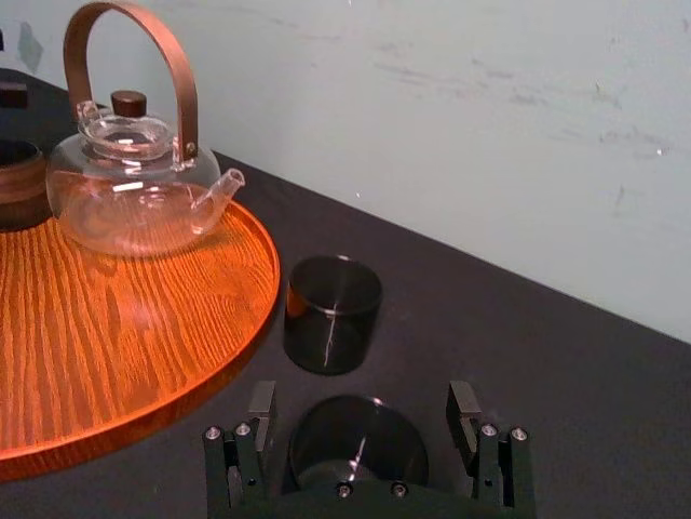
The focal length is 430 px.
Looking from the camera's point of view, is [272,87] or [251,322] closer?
[251,322]

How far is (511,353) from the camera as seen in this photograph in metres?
0.348

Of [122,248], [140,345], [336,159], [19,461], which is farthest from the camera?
[336,159]

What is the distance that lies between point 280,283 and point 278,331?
5.7 centimetres

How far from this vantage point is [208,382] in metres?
0.258

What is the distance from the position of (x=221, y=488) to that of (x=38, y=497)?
0.439ft

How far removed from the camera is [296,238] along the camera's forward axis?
1.439 ft

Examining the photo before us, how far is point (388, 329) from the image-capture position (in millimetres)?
347

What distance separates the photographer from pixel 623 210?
15.49 inches

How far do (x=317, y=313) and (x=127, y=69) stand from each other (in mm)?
561

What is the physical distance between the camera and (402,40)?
0.419 m

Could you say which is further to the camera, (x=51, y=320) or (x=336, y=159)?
(x=336, y=159)

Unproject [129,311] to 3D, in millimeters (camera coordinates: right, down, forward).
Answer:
(-161, 34, 311)

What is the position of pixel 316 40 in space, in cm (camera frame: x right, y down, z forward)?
(-3.4, -24.6, 46.1)

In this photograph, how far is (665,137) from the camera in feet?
1.170

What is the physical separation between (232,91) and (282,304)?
1.101 feet

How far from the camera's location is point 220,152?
59.6 centimetres

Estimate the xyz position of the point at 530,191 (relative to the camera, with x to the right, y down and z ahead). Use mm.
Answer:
(183, -74, 424)

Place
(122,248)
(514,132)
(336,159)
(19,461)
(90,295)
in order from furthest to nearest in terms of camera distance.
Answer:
(336,159)
(514,132)
(122,248)
(90,295)
(19,461)

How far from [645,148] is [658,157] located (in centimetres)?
1.3

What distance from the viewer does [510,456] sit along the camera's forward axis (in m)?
0.144

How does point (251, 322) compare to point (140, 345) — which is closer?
point (140, 345)

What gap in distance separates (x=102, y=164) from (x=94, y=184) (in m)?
0.016
